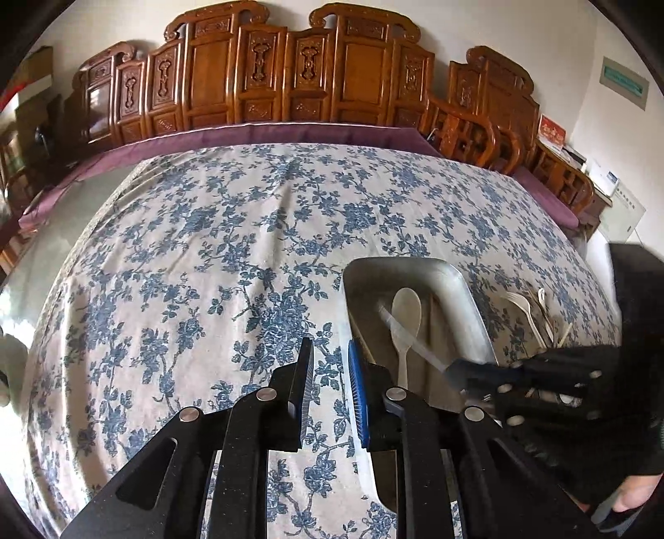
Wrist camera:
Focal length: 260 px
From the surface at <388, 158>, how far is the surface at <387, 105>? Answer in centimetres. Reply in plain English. The distance separating the surface at <388, 158> and the surface at <387, 105> is roughly 73.1 cm.
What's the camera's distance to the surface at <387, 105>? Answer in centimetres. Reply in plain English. The distance from the camera to the surface at <387, 105> is 97.4 cm.
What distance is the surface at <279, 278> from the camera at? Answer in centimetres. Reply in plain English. The estimated depth of the surface at <279, 278> from the camera is 27.4 cm.
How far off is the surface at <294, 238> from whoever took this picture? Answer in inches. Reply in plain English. From the lens, the surface at <294, 238> is about 12.4 in away.
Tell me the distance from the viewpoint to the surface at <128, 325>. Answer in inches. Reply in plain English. Along the camera's viewing axis, the surface at <128, 325> is 8.3 in out.
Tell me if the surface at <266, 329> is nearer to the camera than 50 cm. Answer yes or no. Yes
